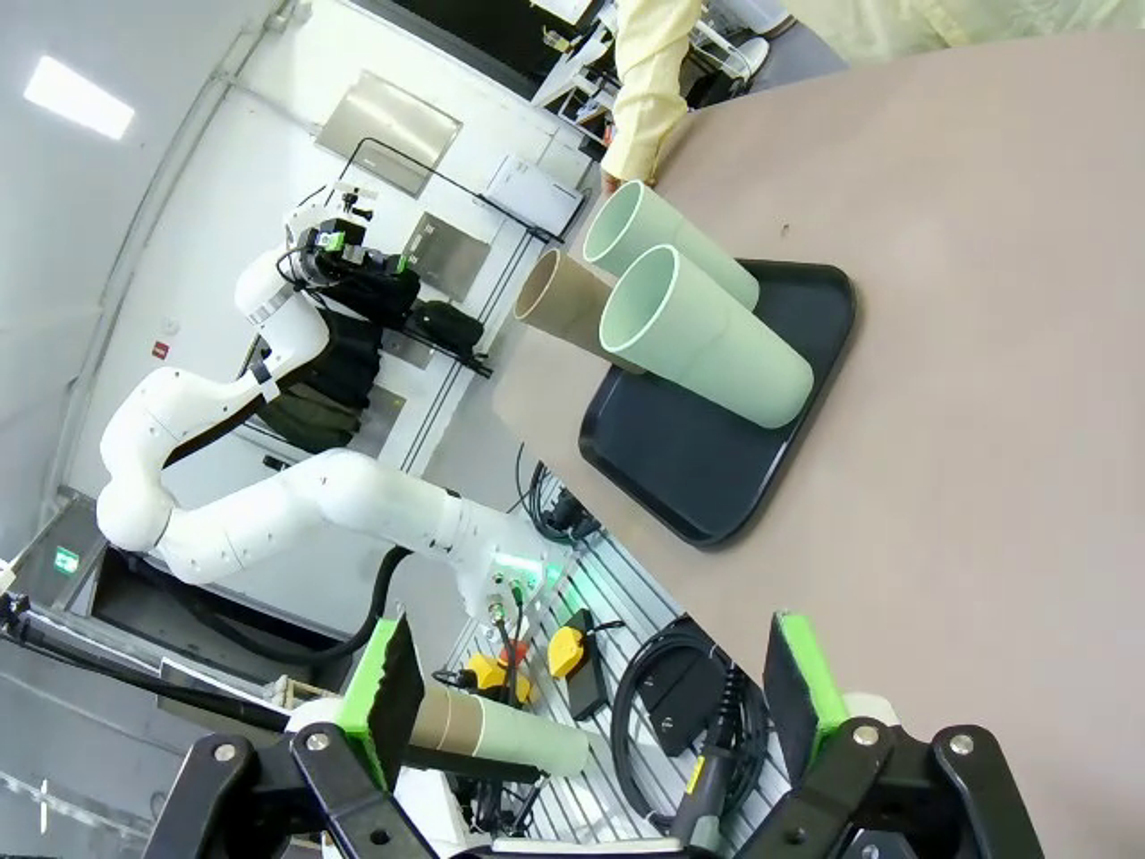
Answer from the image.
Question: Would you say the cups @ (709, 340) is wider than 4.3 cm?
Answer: Yes.

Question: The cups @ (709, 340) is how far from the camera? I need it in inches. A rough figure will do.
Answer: The cups @ (709, 340) sits about 17 in away.

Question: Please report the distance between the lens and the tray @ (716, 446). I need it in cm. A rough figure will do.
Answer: The depth is 57 cm.

